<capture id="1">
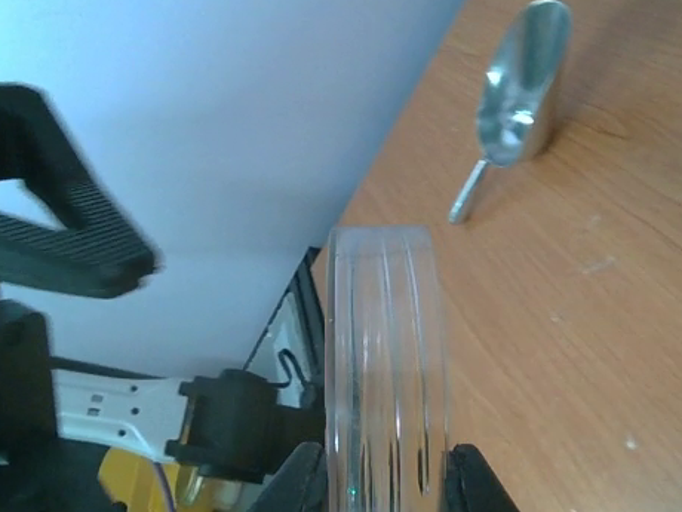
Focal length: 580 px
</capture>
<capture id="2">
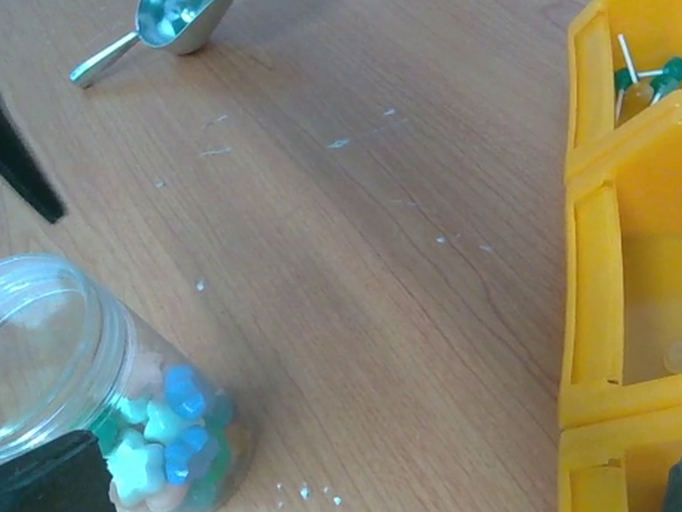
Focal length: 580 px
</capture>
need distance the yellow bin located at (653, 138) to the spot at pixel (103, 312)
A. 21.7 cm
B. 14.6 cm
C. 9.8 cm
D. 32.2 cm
A.
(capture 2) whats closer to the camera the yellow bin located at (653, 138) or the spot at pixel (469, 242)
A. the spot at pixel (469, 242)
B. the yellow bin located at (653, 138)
B.
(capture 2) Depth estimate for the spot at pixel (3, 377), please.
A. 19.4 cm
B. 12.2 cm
A.
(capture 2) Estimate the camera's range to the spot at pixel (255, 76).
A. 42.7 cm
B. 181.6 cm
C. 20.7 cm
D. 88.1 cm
A.
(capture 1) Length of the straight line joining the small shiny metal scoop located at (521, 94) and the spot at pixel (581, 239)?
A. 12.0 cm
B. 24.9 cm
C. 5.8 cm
A.
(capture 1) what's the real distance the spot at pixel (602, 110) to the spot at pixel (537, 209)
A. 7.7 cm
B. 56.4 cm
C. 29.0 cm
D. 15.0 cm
A.
